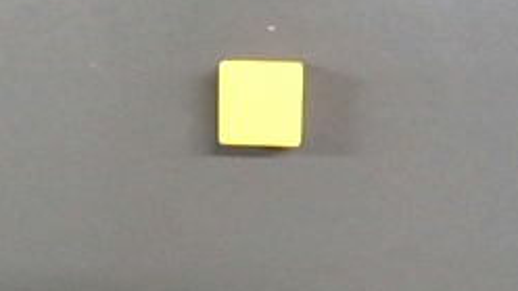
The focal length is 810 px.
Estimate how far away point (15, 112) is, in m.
0.544
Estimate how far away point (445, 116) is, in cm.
52.9
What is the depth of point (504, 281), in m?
0.548
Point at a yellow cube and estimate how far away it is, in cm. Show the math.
Position in the image: (260, 93)
Opposite edges: (261, 61), (261, 145)
Size in the image = 145 - 61 = 84 px
Real size ≈ 5.0 cm
Distance = focal length · real size / size in the image = 810 · 5.0 / 84 = 48.2 cm
